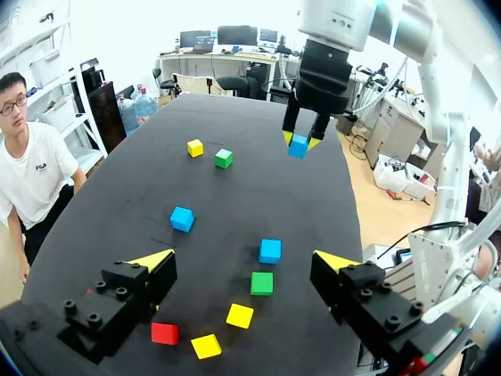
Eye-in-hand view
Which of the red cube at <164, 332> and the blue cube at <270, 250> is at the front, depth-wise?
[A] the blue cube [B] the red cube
[B] the red cube
